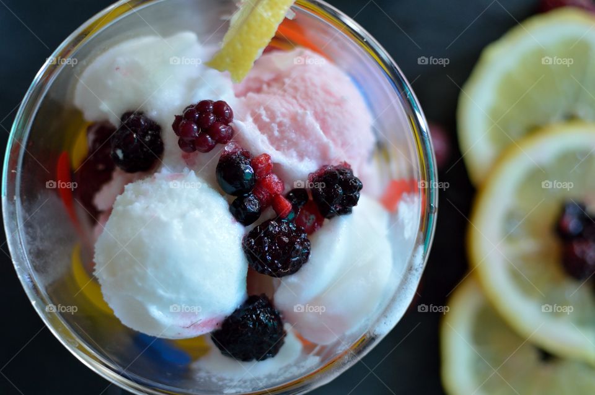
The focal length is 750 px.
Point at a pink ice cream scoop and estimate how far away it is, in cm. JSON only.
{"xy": [302, 115], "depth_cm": 22.3}
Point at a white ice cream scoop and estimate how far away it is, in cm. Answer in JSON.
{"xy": [171, 257], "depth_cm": 20.6}
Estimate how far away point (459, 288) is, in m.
0.27
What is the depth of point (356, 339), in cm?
22.7
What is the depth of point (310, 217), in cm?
22.5
